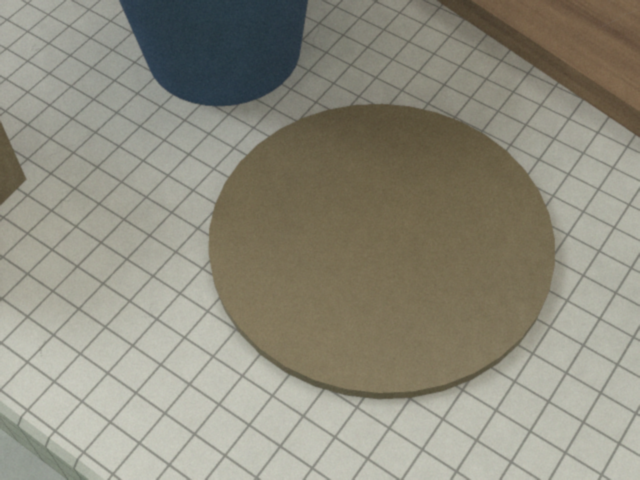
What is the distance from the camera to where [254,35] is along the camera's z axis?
0.894ft

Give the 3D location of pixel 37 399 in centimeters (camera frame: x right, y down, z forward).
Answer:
(-7.3, 4.1, 24.5)

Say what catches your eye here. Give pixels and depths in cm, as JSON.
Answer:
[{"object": "coaster", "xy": [381, 251], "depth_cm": 26.4}]

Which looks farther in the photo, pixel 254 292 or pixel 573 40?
pixel 573 40

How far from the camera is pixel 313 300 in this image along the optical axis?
0.838 feet

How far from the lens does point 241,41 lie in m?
0.272

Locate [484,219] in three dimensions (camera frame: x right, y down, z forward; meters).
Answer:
(0.047, -0.006, 0.270)

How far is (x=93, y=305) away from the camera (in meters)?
0.260

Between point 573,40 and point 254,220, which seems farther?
point 573,40

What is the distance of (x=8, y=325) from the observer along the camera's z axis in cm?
25.7

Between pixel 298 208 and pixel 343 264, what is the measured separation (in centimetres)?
2.3

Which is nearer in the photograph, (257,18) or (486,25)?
(257,18)

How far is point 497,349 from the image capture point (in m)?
0.247

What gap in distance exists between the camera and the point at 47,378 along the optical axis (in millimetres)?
248

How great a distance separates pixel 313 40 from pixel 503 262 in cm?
10.5

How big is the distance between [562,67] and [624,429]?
118 mm

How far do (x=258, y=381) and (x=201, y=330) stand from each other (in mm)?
22

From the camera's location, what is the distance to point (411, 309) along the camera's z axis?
0.832 ft
